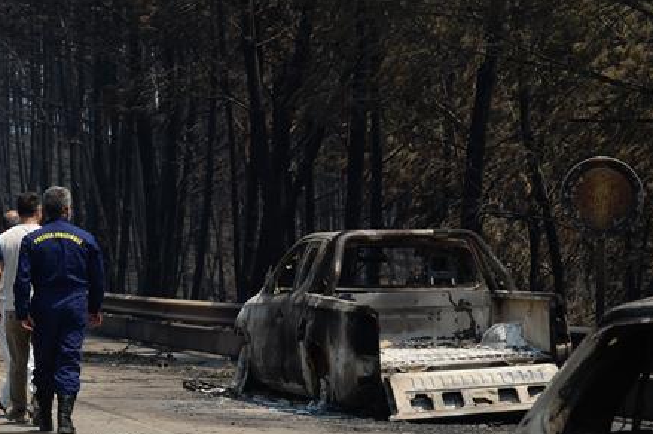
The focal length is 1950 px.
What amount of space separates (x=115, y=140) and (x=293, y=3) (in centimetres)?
2426

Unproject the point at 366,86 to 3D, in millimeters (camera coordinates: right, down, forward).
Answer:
(665, -2158, 32441)

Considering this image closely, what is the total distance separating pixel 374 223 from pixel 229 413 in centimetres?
2230

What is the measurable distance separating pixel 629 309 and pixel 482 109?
27648 millimetres

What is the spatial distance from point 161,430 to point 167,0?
2438 centimetres

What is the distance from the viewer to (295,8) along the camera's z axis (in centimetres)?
3521

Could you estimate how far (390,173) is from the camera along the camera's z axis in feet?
133

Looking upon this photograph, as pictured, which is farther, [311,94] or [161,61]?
[161,61]

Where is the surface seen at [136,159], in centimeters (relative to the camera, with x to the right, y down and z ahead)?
(-641, -193, 6563)

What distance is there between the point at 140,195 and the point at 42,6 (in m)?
19.1

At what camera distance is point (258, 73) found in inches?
1414

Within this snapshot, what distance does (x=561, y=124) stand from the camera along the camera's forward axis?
2931cm

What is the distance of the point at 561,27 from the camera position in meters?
25.6

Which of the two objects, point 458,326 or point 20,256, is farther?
point 458,326

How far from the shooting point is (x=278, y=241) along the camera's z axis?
35.8 metres

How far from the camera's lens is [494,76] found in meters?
33.0

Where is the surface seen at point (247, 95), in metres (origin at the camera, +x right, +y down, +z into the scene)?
(-1.64, -2.51, 40.48)

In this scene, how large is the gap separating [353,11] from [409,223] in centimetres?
1250

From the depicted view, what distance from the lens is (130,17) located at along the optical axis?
44.6 meters

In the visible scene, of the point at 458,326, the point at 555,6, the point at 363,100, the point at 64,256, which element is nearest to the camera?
the point at 64,256

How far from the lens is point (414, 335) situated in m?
17.7

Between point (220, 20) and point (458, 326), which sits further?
point (220, 20)

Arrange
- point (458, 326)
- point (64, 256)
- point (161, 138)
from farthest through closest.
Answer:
1. point (161, 138)
2. point (458, 326)
3. point (64, 256)
